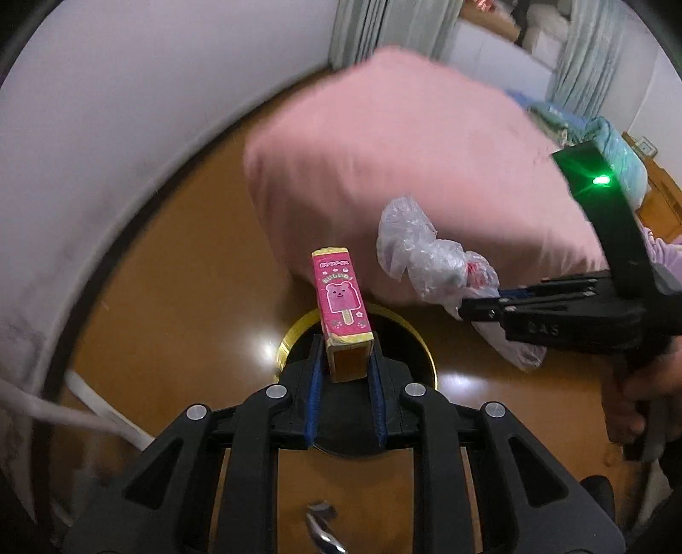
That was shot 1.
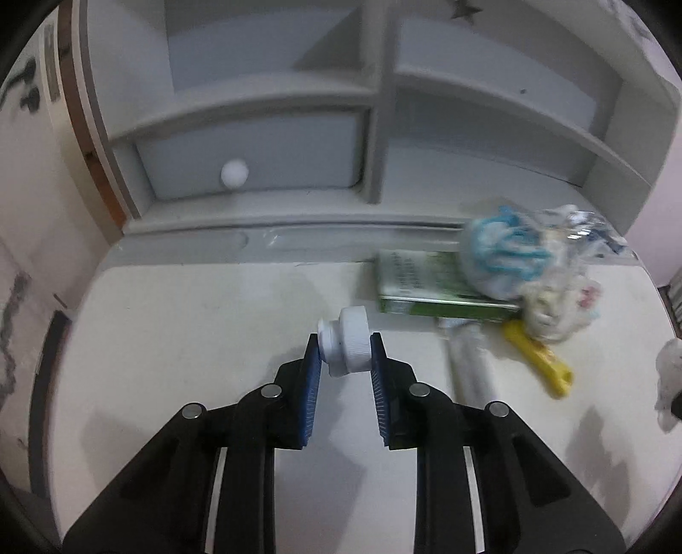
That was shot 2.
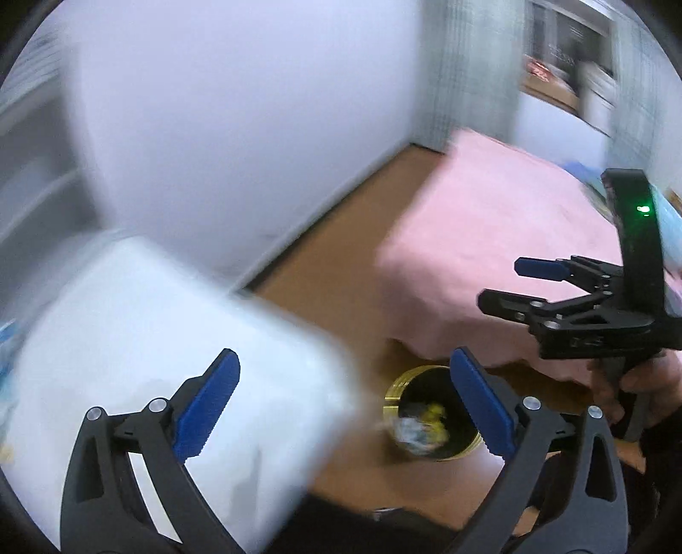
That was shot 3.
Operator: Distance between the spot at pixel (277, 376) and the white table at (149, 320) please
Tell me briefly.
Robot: Estimated: 0.141 m.
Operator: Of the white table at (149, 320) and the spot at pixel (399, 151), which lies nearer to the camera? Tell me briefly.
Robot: The white table at (149, 320), I think.
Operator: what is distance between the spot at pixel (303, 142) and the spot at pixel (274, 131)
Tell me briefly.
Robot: approx 0.189 m
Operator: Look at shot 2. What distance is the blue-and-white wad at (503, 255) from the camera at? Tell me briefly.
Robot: The blue-and-white wad at (503, 255) sits about 0.131 m away.
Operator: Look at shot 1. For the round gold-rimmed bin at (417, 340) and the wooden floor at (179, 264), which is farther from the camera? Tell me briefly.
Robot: The more distant is the wooden floor.
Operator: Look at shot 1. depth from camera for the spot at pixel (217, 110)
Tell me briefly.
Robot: Somewhere near 0.835 m.
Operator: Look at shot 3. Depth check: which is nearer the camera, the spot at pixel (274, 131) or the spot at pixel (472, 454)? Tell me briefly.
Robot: The nearer one is the spot at pixel (472, 454).
